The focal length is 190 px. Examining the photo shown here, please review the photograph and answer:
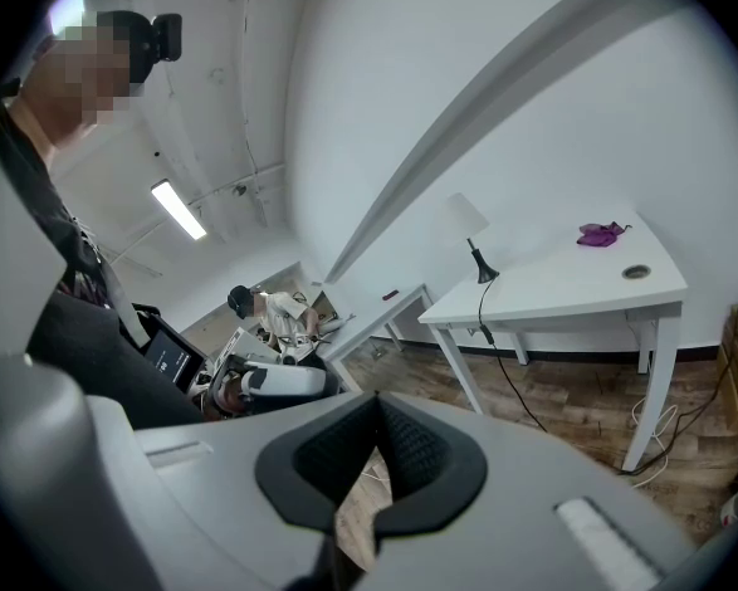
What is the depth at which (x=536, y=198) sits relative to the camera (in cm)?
59.2

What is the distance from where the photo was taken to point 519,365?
3.264ft

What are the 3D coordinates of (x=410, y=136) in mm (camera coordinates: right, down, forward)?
(197, -793, 771)

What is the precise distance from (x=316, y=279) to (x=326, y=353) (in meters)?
2.65

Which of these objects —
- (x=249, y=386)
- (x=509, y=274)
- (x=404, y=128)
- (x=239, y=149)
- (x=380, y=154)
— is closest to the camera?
(x=249, y=386)

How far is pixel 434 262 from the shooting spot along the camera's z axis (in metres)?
1.32

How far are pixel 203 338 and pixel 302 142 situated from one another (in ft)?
15.62

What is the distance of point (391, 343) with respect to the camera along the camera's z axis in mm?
2732

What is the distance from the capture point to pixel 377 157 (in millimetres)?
1021

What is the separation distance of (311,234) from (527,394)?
3.03 meters

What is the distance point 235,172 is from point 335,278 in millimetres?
2170

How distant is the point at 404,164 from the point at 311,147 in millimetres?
1173

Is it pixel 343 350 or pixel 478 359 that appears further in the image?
pixel 478 359

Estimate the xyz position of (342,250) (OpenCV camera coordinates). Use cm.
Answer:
(-30.5, -51.4, 214.7)

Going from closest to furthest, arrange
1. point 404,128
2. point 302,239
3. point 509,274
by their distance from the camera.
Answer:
1. point 509,274
2. point 404,128
3. point 302,239

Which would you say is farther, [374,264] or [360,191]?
[374,264]

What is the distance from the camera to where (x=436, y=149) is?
32.98 inches

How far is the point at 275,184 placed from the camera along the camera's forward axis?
8.286ft

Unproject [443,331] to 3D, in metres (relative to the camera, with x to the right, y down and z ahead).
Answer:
(0.310, 0.150, 0.752)

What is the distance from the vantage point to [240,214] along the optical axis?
280.8cm

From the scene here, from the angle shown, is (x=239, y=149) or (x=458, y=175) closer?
(x=458, y=175)

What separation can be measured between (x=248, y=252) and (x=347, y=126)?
313.4 cm

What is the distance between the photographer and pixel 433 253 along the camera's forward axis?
1.29 meters
